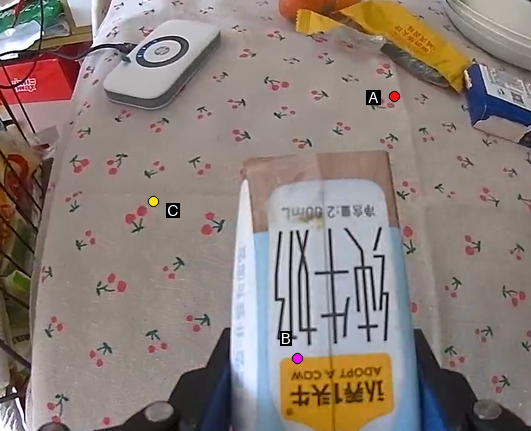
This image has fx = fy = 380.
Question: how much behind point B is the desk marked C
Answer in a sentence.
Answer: Measured from the camera, the desk marked C sits behind point B by 0.126 m.

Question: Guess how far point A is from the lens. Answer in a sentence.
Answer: Relative to the camera, point A sits at a depth of 0.260 m.

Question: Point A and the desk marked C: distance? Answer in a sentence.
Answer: As the crow flies, point A to the desk marked C is 0.184 m.

